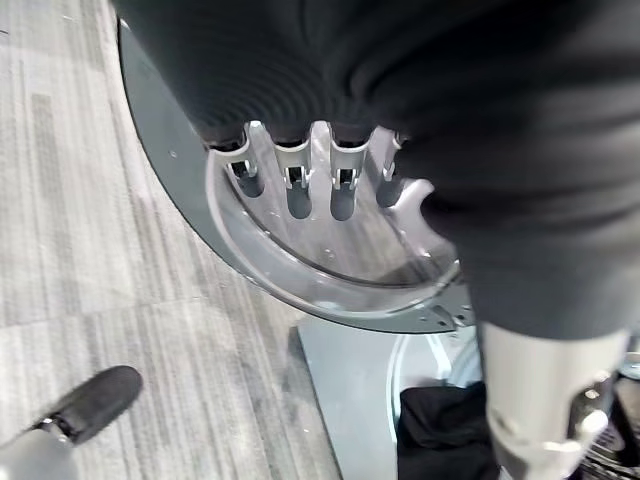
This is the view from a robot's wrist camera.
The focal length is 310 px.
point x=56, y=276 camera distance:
50.0 cm
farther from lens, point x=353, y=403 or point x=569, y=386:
point x=353, y=403
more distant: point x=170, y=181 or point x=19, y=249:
point x=19, y=249
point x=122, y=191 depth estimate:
60.8 cm
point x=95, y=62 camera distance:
69.1 cm
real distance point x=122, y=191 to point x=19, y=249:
18.6 cm
